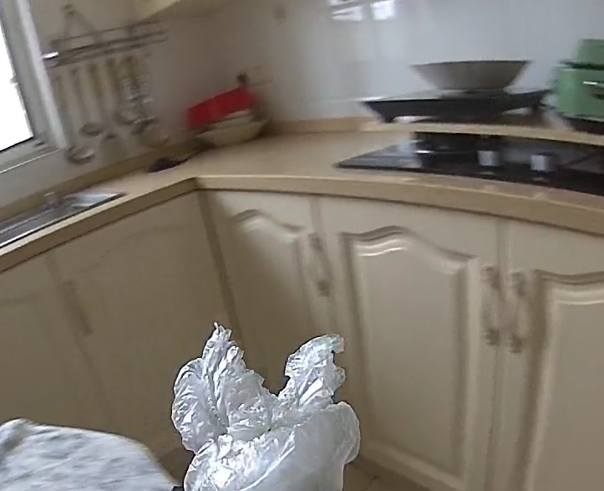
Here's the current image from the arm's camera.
<question>What's the depth of the beige counter at x=505, y=194 in this frame? If it isn't there, say 'none'.</question>
<answer>752 mm</answer>
<question>Of pixel x=396, y=432 and pixel x=362, y=6, which sits deeper in the scene?</question>
<answer>Pixel x=362, y=6</answer>
